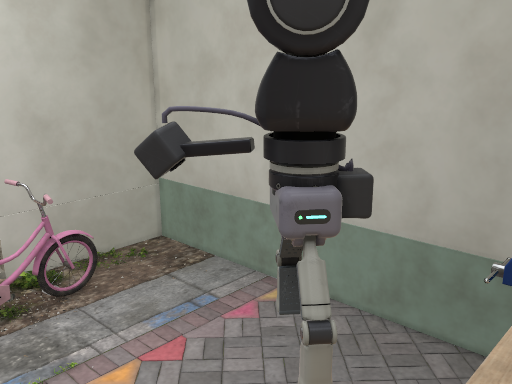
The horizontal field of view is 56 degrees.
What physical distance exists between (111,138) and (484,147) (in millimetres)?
2515

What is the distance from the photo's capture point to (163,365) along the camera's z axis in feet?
7.475

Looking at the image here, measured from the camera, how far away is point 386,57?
7.871 feet

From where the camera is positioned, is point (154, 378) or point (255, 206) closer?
point (154, 378)

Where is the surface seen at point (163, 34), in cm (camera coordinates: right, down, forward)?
(-68.2, -116.1, 355.0)

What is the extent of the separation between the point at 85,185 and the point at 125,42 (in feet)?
3.533

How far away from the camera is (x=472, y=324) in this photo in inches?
92.41

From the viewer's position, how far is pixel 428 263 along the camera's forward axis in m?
2.445

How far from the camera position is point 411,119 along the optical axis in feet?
7.778

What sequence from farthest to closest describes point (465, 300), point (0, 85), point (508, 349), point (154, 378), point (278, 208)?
1. point (0, 85)
2. point (465, 300)
3. point (154, 378)
4. point (508, 349)
5. point (278, 208)

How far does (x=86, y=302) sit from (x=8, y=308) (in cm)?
42.9

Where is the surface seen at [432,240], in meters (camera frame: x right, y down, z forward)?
(0.884, 0.243, 2.414)

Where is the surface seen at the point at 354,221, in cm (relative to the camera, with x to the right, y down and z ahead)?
(55.4, 16.6, 271.1)

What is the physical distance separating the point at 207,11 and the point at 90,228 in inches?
69.03

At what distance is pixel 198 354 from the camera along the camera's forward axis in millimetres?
2364

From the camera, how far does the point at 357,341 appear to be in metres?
2.473

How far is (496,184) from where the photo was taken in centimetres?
215.6

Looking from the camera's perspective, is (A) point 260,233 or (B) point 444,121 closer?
(B) point 444,121

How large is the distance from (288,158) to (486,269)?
2.296 meters

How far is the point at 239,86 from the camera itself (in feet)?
10.245

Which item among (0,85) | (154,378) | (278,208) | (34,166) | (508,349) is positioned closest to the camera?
(278,208)

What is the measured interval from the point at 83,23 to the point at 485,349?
310.1cm
